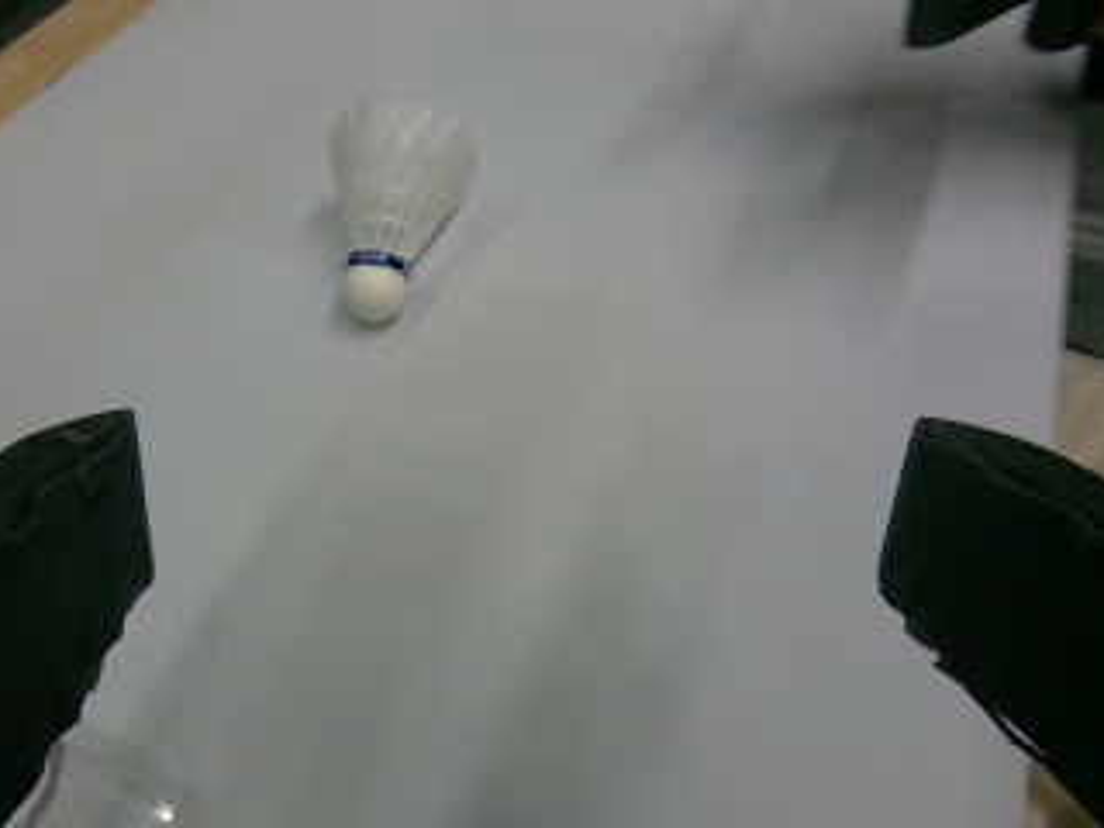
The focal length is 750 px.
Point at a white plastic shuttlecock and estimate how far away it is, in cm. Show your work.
Pixel: (401, 146)
Endpoints: (403, 105), (403, 298)
Size in pixels = 298 − 105 = 193 px
True size ≈ 7.4 cm
Distance from the camera = focal length × true size / size in pixels = 750 × 7.4 / 193 = 28.8 cm
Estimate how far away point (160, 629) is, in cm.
23.4
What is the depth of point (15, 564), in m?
0.066
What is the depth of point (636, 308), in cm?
29.4
